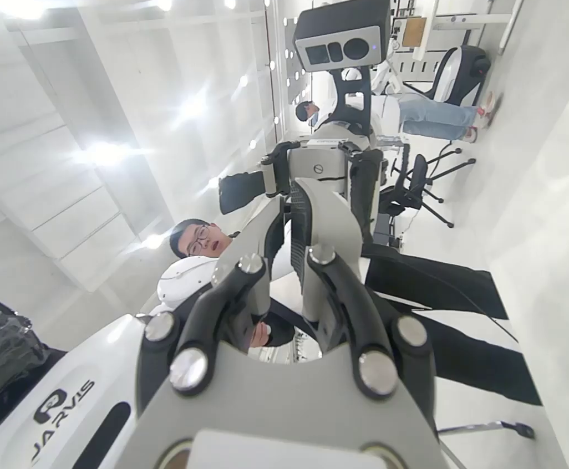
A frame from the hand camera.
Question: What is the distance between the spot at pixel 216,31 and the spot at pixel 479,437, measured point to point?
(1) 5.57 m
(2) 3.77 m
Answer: 1

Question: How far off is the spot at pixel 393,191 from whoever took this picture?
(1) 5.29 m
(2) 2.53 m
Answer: 2

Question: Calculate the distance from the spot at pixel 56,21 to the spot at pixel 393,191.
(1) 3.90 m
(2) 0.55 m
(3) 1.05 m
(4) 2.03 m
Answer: 1

